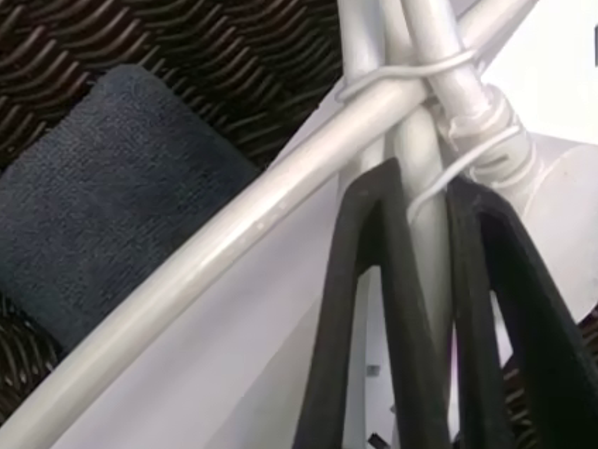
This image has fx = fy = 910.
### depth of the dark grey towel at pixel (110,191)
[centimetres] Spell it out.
twenty-two centimetres

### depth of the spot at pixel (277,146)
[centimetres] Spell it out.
twenty-nine centimetres

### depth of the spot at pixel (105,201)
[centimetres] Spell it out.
twenty-two centimetres

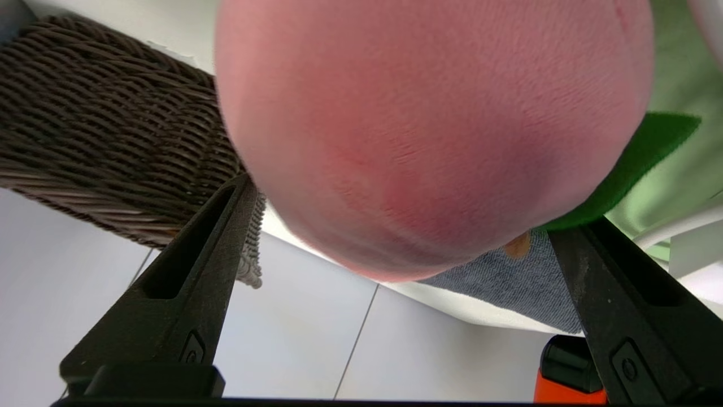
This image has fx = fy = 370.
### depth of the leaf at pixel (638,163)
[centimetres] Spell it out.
nine centimetres

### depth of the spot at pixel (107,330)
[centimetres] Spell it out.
seven centimetres

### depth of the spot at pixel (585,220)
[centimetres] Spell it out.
nine centimetres

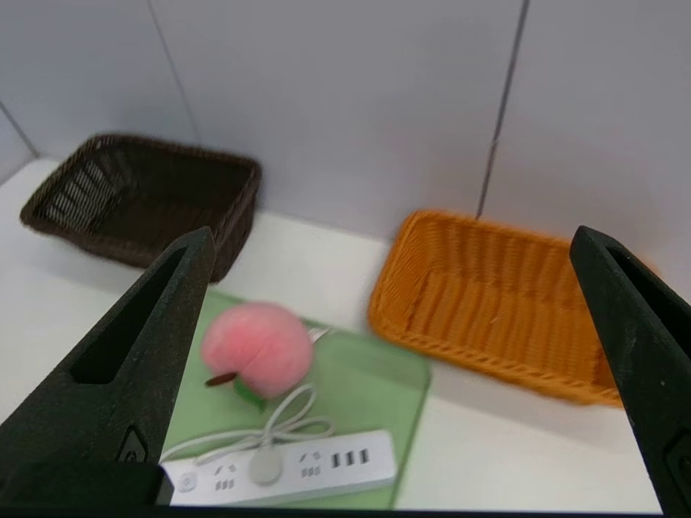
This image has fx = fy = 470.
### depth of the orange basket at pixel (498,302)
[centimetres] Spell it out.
fifty-nine centimetres

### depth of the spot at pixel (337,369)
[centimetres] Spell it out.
fifty-five centimetres

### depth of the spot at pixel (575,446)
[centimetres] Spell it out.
forty-eight centimetres

